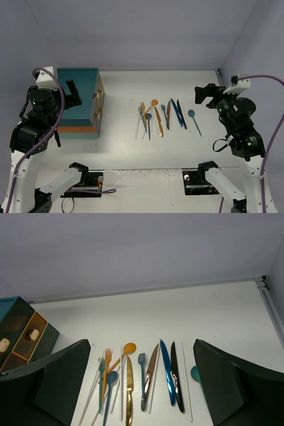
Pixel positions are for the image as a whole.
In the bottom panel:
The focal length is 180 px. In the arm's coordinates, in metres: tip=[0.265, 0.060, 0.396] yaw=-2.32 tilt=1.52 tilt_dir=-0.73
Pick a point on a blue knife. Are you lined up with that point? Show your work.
Blue knife: at (167, 375)
Where the gripper would land if it went straight down: (178, 418)
Offset right in the picture ≈ -0.018 m
Offset up in the picture ≈ 0.116 m
Picture right, in the arm's axes = (cos(yaw), sin(yaw)) = (cos(-2.32), sin(-2.32)) = (-0.681, -0.732)
Picture up, in the arm's axes = (-sin(yaw), cos(yaw)) = (0.732, -0.681)
Move = offset right · picture right + offset up · picture up = -0.018 · (-0.681, -0.732) + 0.116 · (0.732, -0.681) = (0.097, -0.066) m
New position = tip + move = (0.265, 0.060) + (0.097, -0.066) = (0.362, -0.006) m
Distance to move = √(0.097² + (-0.066)²) = 0.117 m
Lined up (within 0.02 m)? 0.117 ≥ 0.02, so no
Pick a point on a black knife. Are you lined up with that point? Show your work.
Black knife: at (176, 381)
Where the gripper would land if it went straight down: (178, 418)
Offset right in the picture ≈ 0.005 m
Offset up in the picture ≈ 0.095 m
Picture right, in the arm's axes = (cos(yaw), sin(yaw)) = (cos(-2.32), sin(-2.32)) = (-0.681, -0.732)
Picture up, in the arm's axes = (-sin(yaw), cos(yaw)) = (0.732, -0.681)
Move = offset right · picture right + offset up · picture up = 0.005 · (-0.681, -0.732) + 0.095 · (0.732, -0.681) = (0.066, -0.068) m
New position = tip + move = (0.265, 0.060) + (0.066, -0.068) = (0.331, -0.008) m
Distance to move = √(0.066² + (-0.068)²) = 0.095 m
Lined up (within 0.02 m)? 0.095 ≥ 0.02, so no
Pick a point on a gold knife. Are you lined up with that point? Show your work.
Gold knife: at (129, 390)
Where the gripper would land if it went straight down: (178, 418)
Offset right in the picture ≈ -0.138 m
Offset up in the picture ≈ 0.078 m
Picture right, in the arm's axes = (cos(yaw), sin(yaw)) = (cos(-2.32), sin(-2.32)) = (-0.681, -0.732)
Picture up, in the arm's axes = (-sin(yaw), cos(yaw)) = (0.732, -0.681)
Move = offset right · picture right + offset up · picture up = -0.138 · (-0.681, -0.732) + 0.078 · (0.732, -0.681) = (0.151, 0.048) m
New position = tip + move = (0.265, 0.060) + (0.151, 0.048) = (0.416, 0.108) m
Distance to move = √(0.151² + 0.048²) = 0.158 m
Lined up (within 0.02 m)? 0.158 ≥ 0.02, so no
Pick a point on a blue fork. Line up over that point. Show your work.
Blue fork: at (142, 359)
Where the gripper would land if it went straight down: (178, 418)
Offset right in the picture ≈ -0.096 m
Offset up in the picture ≈ 0.171 m
Picture right, in the arm's axes = (cos(yaw), sin(yaw)) = (cos(-2.32), sin(-2.32)) = (-0.681, -0.732)
Picture up, in the arm's axes = (-sin(yaw), cos(yaw)) = (0.732, -0.681)
Move = offset right · picture right + offset up · picture up = -0.096 · (-0.681, -0.732) + 0.171 · (0.732, -0.681) = (0.191, -0.046) m
New position = tip + move = (0.265, 0.060) + (0.191, -0.046) = (0.456, 0.014) m
Distance to move = √(0.191² + (-0.046)²) = 0.196 m
Lined up to begin with (within 0.02 m)? 0.196 ≥ 0.02, so no
